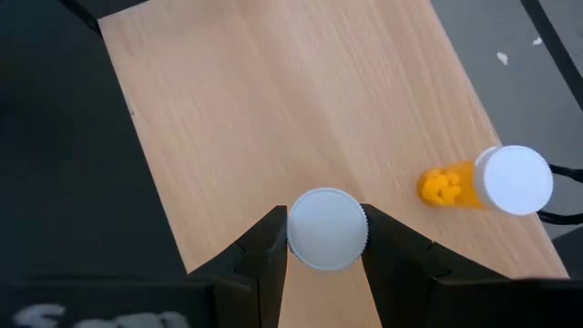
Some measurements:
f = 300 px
Which is the more distant of the surface at column 168, row 70 and the round white cap near column 327, row 229?
surface at column 168, row 70
Find the depth of the surface at column 257, row 166. Report lengths in cm.
17.3
Can you tell if the surface at column 545, row 112 is closer to the camera than the surface at column 163, row 129?
no
Along the viewing direction, how far away is the surface at column 294, row 29 in cm?
18.4
